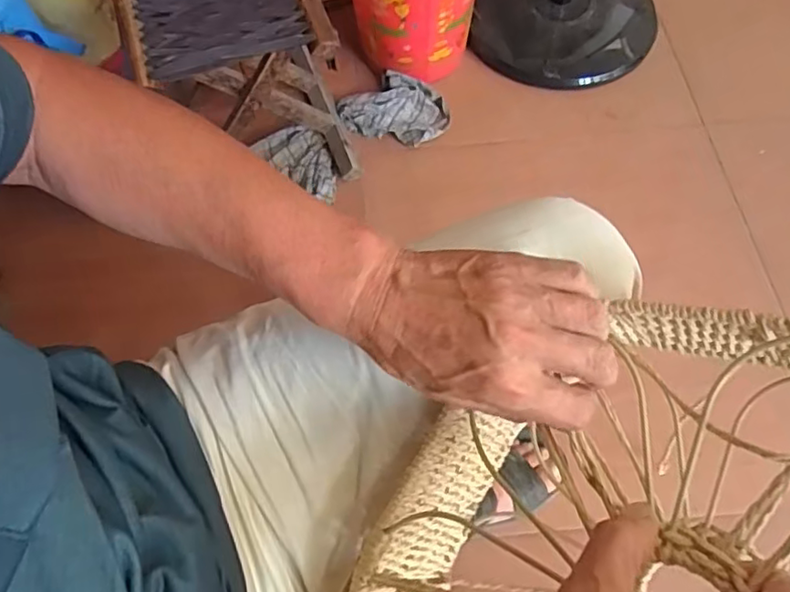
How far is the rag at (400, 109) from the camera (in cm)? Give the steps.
Edge pixels: (338, 100), (449, 125)
True size ≈ 20.3 cm
Apparent size = sqrt((449 - 338)^2 + (125 - 100)^2) = 114 px
Focal length ≈ 600 px
Distance from the camera = focal length * true size / apparent size = 600 * 20.3 / 114 = 106.8 cm
